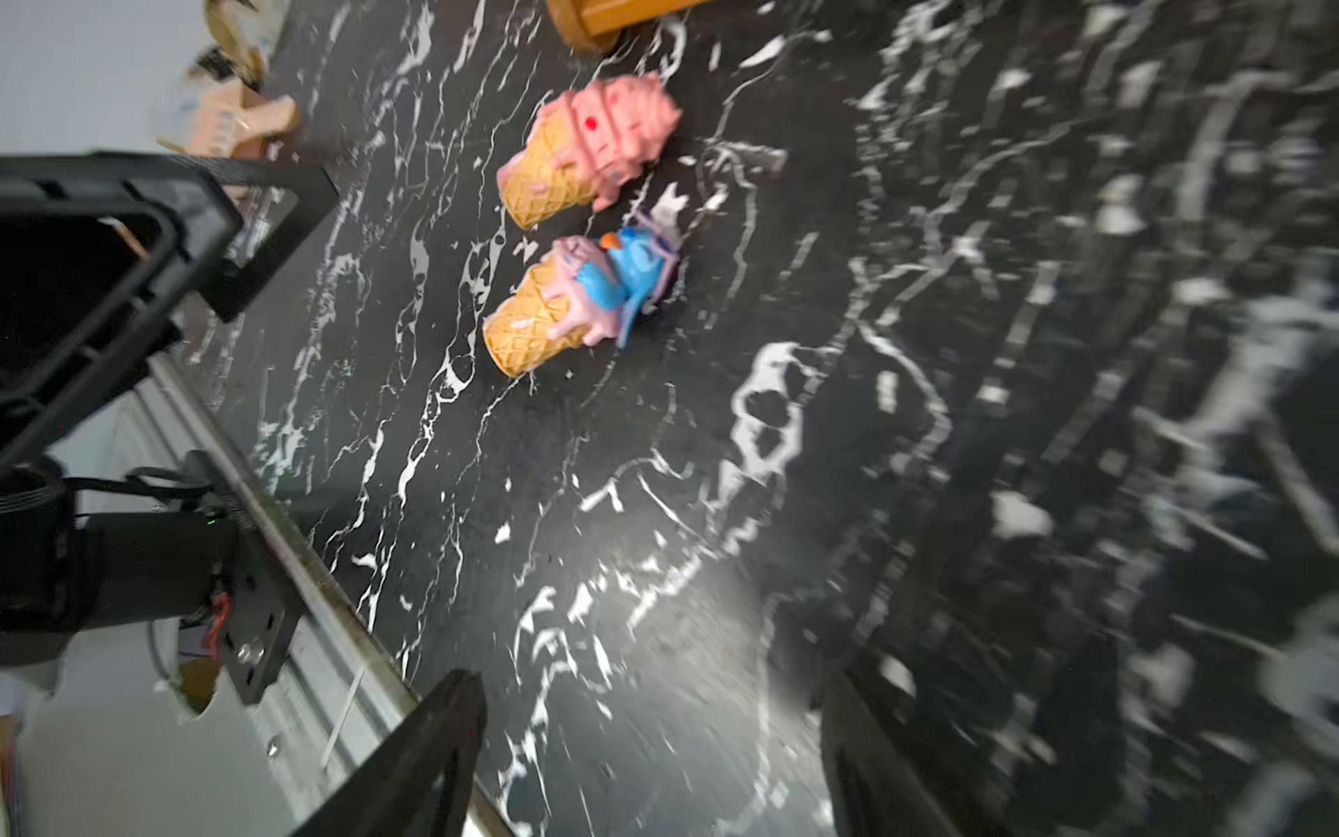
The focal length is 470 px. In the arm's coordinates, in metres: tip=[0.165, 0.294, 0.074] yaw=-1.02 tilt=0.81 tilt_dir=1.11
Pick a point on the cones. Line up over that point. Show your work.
Cones: pixel (564, 304)
Spot straight below the gripper: (747, 632)
Error right in the image ≈ -0.048 m
Error up in the image ≈ 0.098 m
Image right, in the arm's axes = (cos(yaw), sin(yaw)) = (cos(-1.02), sin(-1.02)) = (0.523, -0.852)
Image up, in the arm's axes = (-sin(yaw), cos(yaw)) = (0.852, 0.523)
Move = error right · image right + error up · image up = -0.048 · (0.523, -0.852) + 0.098 · (0.852, 0.523) = (0.058, 0.092) m
Goal = tip + move = (0.165, 0.294) + (0.058, 0.092) = (0.223, 0.386) m
Length of the move = √(0.058² + 0.092²) = 0.109 m
Lined up to begin with (within 0.02 m)? 0.109 ≥ 0.02, so no
